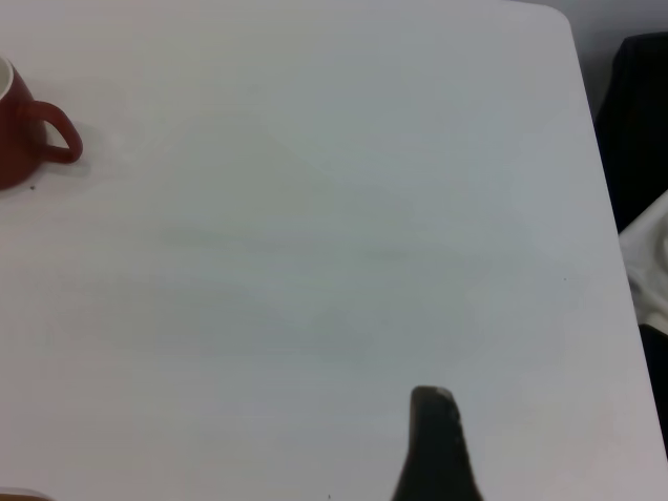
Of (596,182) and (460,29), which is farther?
(460,29)

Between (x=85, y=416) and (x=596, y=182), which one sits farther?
(x=596, y=182)

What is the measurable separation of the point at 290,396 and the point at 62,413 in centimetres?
15.4

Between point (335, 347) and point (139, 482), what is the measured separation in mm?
162

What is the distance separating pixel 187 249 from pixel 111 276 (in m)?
0.06

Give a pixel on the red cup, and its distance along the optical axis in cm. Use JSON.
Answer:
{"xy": [14, 137], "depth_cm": 49.2}

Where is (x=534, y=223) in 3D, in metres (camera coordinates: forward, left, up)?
(0.556, -0.173, 0.024)

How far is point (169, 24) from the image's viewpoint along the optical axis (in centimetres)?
63.3

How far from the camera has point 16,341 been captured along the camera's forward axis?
455 millimetres

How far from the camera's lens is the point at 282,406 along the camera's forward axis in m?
0.45

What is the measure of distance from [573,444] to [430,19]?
0.45 meters

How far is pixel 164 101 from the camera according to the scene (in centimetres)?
58.3

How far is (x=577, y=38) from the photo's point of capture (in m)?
0.77

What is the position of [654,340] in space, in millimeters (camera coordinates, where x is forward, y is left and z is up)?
(750, -371, -105)

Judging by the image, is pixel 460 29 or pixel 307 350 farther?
pixel 460 29

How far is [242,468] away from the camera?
0.43m

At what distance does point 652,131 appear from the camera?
2.667ft

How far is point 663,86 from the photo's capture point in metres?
0.76
